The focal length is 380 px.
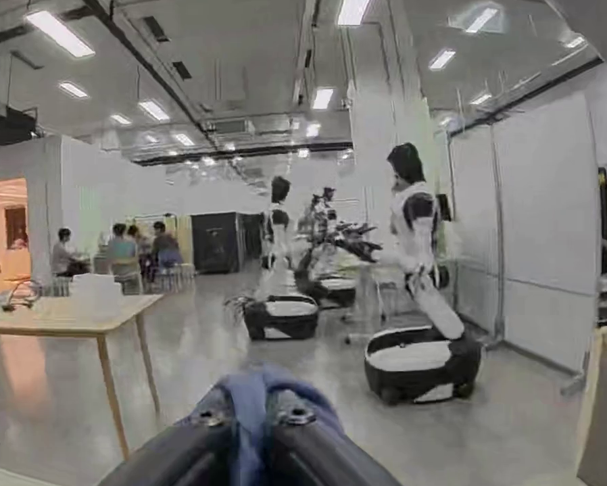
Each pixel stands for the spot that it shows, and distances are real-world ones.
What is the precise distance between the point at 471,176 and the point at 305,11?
3.50 meters

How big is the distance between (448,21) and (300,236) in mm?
5965

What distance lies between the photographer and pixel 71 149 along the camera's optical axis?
241.21 inches

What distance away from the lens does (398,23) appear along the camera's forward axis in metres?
5.41

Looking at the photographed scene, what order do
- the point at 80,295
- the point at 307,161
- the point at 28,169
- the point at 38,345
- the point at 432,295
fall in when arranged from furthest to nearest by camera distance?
the point at 307,161 → the point at 28,169 → the point at 38,345 → the point at 432,295 → the point at 80,295

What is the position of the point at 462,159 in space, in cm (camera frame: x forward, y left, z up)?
(341.4, -151.8, 77.5)

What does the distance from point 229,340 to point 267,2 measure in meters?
5.70

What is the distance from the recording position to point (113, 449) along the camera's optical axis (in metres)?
1.69

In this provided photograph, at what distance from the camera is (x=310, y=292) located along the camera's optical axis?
14.403ft

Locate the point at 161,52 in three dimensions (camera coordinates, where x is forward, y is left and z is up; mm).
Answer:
(7167, 2968, 4118)

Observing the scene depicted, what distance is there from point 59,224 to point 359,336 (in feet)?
18.28

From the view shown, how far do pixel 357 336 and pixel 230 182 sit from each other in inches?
221.74

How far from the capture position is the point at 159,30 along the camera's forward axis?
6.32 meters

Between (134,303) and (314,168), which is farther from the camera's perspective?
(314,168)

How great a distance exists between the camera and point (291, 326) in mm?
3540

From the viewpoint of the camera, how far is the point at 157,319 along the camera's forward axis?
183.35 inches

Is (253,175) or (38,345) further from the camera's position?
(253,175)

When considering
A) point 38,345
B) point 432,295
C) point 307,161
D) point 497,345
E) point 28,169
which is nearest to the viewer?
point 432,295

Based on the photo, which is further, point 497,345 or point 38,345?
point 38,345

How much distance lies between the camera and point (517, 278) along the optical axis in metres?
2.70

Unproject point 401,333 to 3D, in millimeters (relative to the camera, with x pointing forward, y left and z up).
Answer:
(2433, -651, -589)

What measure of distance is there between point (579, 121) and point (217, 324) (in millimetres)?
4019

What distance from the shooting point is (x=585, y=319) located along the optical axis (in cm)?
199.1
